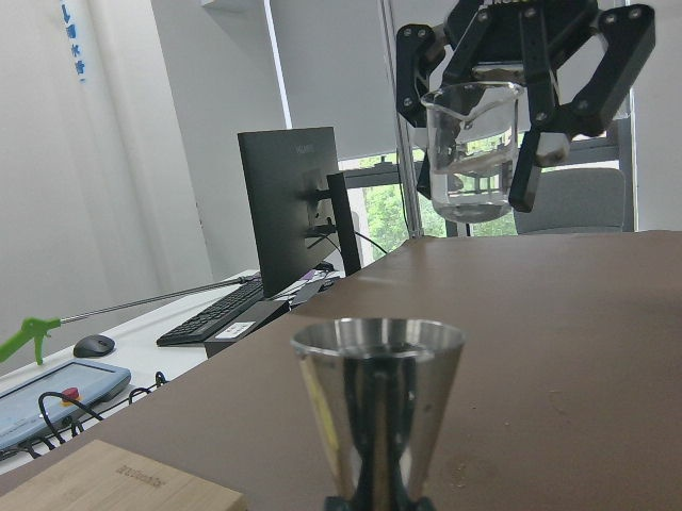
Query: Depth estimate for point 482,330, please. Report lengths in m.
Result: Estimated at 0.73 m.
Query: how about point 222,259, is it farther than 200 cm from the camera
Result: Yes
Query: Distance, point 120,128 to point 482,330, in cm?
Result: Roughly 231 cm.
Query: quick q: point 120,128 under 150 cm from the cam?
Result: No
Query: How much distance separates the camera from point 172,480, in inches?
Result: That's 18 in.
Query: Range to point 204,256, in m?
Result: Depth: 2.47 m.
